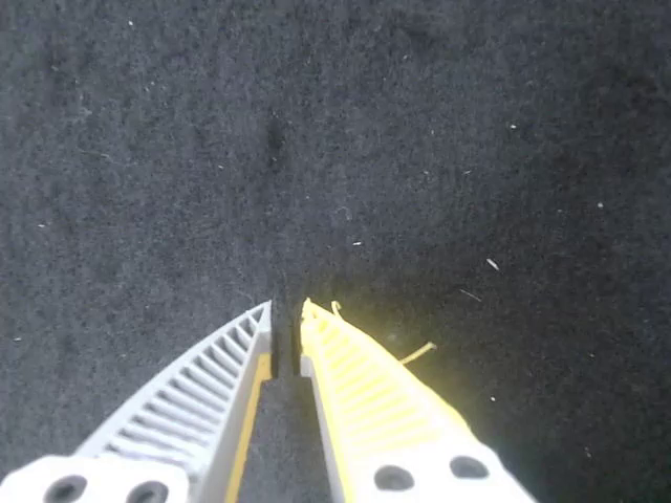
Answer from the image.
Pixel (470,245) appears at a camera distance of 0.129 meters.
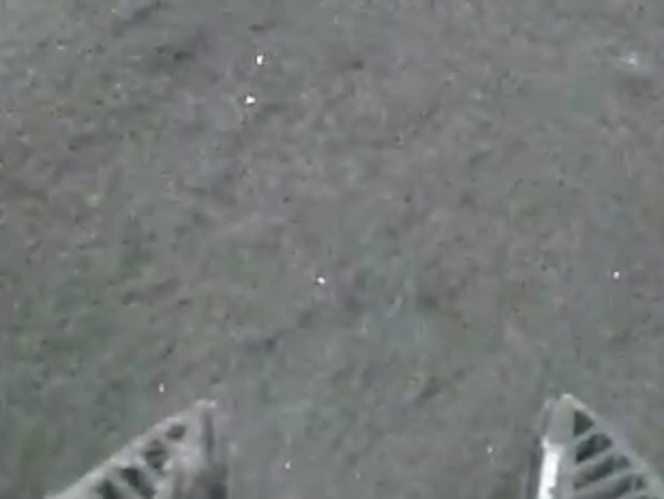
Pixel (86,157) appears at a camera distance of 0.207 meters.
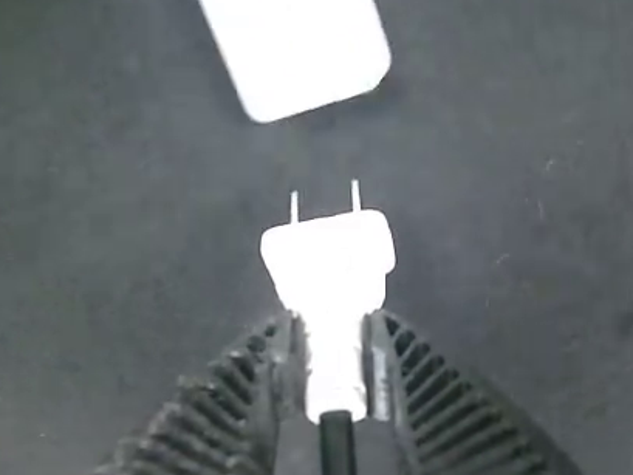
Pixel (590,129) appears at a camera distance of 0.163 meters.
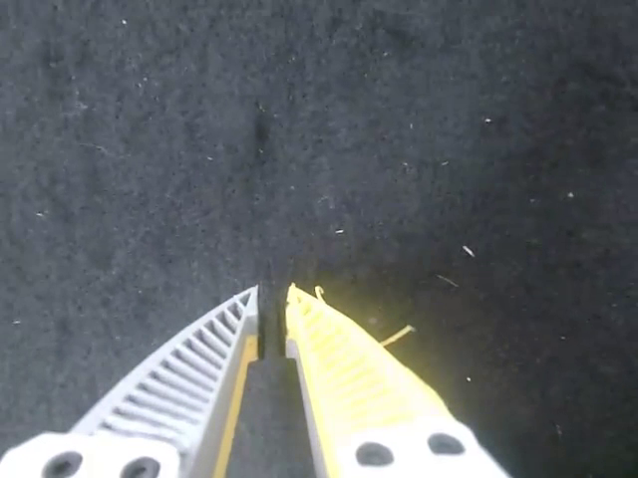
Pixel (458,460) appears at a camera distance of 0.070 meters.
